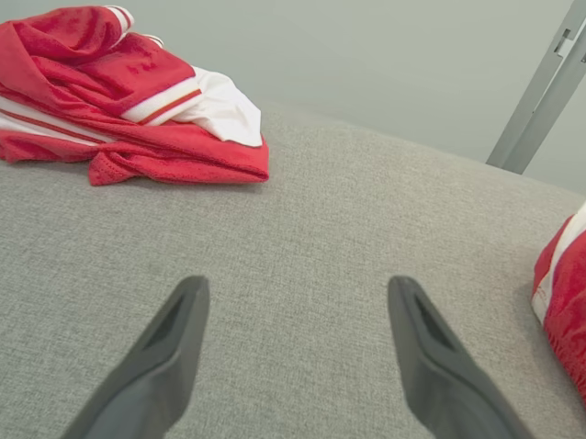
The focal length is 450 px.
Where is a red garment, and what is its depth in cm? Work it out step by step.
Position in the image: (61, 61)
Edges: (110, 7), (113, 182)
Size in pixels = sqrt((113 - 110)^2 + (182 - 7)^2) = 175 px
Actual size ≈ 11.6 cm
Distance from the camera = focal length * actual size / size in pixels = 450 * 11.6 / 175 = 29.8 cm
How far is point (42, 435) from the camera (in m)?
0.17
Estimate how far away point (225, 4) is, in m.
0.71
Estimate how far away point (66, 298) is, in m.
0.22
